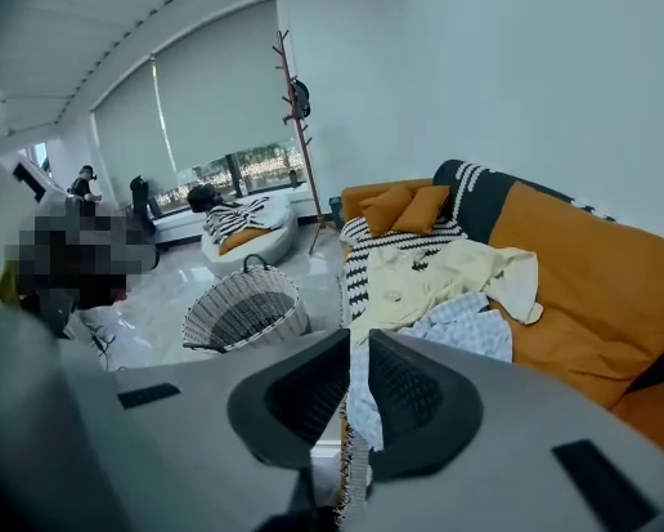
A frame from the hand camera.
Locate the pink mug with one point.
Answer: I don't see a pink mug.
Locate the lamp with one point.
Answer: I don't see a lamp.
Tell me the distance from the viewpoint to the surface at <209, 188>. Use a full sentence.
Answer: The range from the camera to the surface at <209, 188> is 1.99 m.
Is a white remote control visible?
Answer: no
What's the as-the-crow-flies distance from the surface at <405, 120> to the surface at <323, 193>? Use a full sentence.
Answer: In the real scene, the surface at <405, 120> and the surface at <323, 193> are separated by 1.03 m, point to point.
